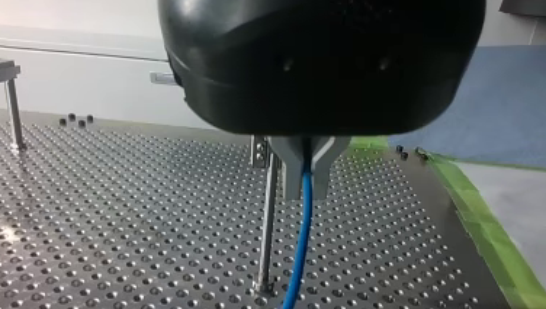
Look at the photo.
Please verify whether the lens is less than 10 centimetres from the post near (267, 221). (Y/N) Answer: N
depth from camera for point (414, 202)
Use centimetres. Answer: 52.4 centimetres
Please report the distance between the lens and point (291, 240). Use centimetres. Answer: 41.8 centimetres
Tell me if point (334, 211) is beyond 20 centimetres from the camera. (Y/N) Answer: Y
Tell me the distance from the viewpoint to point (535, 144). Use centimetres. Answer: 80.6 centimetres
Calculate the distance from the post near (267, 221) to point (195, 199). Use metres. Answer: 0.178 metres
